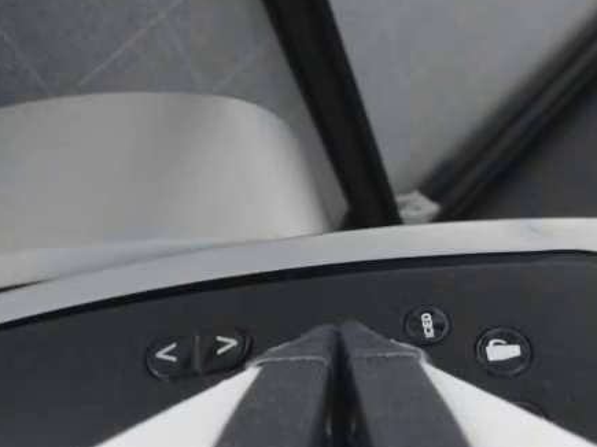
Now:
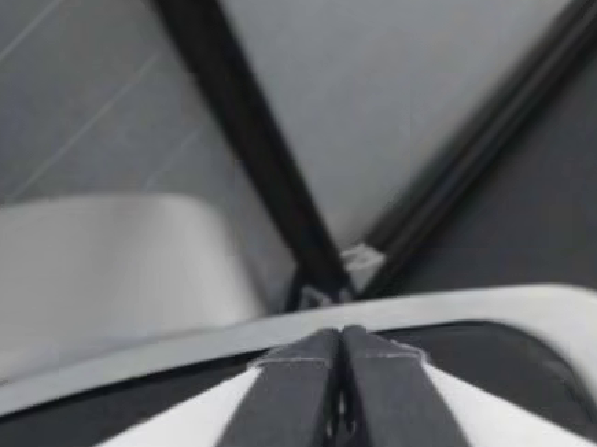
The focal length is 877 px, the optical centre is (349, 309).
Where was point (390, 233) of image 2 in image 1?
[448, 182]
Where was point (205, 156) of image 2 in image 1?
[264, 77]
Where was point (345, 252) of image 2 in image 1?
[399, 198]
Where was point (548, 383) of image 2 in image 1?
out of view
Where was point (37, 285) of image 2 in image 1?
[81, 182]
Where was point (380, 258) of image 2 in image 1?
[436, 207]
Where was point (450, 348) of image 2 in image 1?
[542, 278]
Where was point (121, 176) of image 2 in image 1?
[175, 89]
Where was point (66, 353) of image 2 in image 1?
[108, 254]
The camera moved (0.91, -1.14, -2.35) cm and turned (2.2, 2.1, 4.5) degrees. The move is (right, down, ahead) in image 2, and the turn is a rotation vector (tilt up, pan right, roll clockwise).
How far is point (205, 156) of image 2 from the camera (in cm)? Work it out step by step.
Match in image 1: (264, 77)
Lens distortion: small
Corrected for the turn = (264, 77) rotated by (-2.2, -2.1, -4.5) degrees = (216, 120)
Disparity in y = 120 - 156 = -36 px
Pixels from centre = 120 - 309 = -189 px
Depth = (focal length * move down - pixels from centre * move ahead) / disparity = (877 * (-1.14) - (-189) * (-2.35)) / (-36) = (-999.78 - 444.15) / (-36) = -1443.93 / (-36) = 40.1 cm
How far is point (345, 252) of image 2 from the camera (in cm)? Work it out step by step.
Match in image 1: (399, 198)
Lens distortion: small
Corrected for the turn = (399, 198) rotated by (-2.2, -2.1, -4.5) degrees = (359, 230)
Disparity in y = 230 - 252 = -22 px
Pixels from centre = 230 - 309 = -79 px
Depth = (focal length * move down - pixels from centre * move ahead) / disparity = (877 * (-1.14) - (-79) * (-2.35)) / (-22) = (-999.78 - 185.65) / (-22) = -1185.43 / (-22) = 53.9 cm
